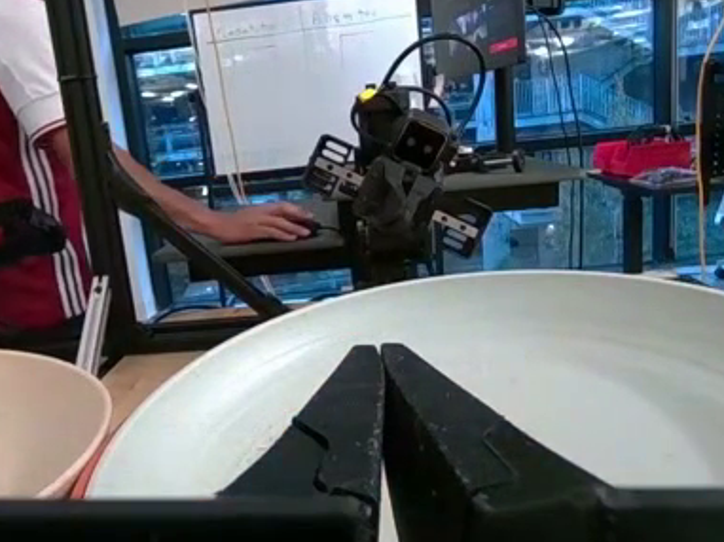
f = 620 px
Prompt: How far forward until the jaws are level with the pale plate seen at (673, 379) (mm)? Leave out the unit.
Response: 65

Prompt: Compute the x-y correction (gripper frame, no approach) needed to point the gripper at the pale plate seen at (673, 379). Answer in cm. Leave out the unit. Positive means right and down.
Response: [9.4, 4.2]

